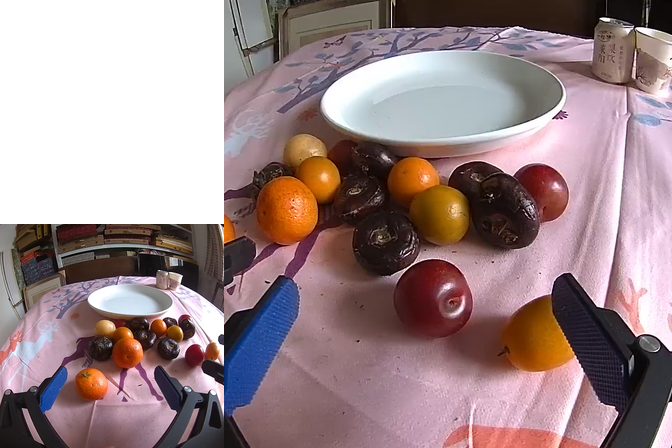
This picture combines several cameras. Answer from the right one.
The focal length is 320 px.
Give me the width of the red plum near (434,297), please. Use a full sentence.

Side to side, the width of the red plum near (434,297) is about 3.7 centimetres.

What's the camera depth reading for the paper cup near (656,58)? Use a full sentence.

The distance from the camera to the paper cup near (656,58) comes out to 31.3 centimetres.

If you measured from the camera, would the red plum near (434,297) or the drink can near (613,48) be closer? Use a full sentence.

In this photo, of the red plum near (434,297) and the drink can near (613,48), the one closer to the camera is the red plum.

